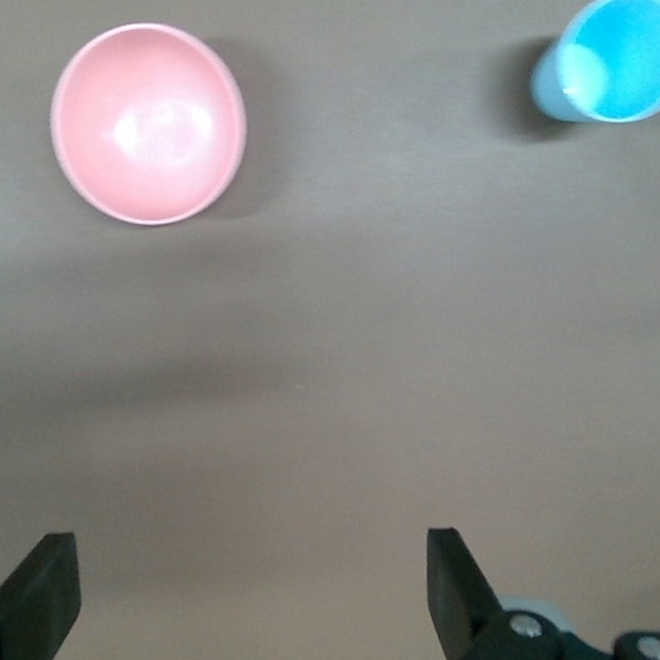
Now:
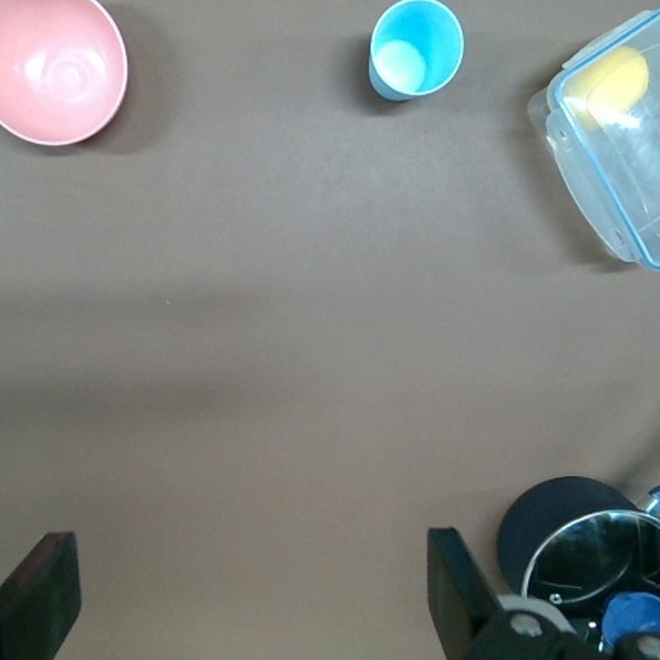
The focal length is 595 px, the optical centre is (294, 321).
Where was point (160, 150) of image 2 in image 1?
[278, 210]
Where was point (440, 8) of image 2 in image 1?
[650, 3]
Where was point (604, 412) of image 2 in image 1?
out of view
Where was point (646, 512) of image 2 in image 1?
out of view
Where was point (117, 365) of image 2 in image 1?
[243, 461]
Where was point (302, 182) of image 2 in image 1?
[454, 233]
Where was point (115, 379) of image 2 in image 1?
[242, 476]
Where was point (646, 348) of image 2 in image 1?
out of view
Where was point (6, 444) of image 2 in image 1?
[125, 554]
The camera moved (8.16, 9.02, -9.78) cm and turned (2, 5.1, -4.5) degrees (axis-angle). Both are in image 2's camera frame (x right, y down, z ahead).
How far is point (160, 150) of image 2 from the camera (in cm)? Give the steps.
In image 1: (278, 210)
Lens distortion: small
Without the rotation = (278, 210) rotated by (-2, -5.1, 4.5) degrees = (233, 228)
Shift in y = 228 - 150 = 78 px
Pixels from centre = 228 - 321 = -93 px
Depth = (focal length * move down - pixels from centre * move ahead) / shift = (595 * 9.02 - (-93) * (-9.78)) / 78 = (5366.9 - 909.54) / 78 = 4457.36 / 78 = 57.1 cm
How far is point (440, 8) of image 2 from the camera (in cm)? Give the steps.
In image 1: (650, 3)
Lens distortion: small
Without the rotation = (650, 3) rotated by (-2, -5.1, 4.5) degrees = (598, 68)
Shift in x = 598 - 440 = 158 px
Pixels from centre = 598 - 294 = 304 px
Depth = (focal length * move right - pixels from centre * move ahead) / shift = (595 * 8.16 - 304 * (-9.78)) / 158 = (4855.2 - (-2973.12)) / 158 = 7828.32 / 158 = 49.5 cm
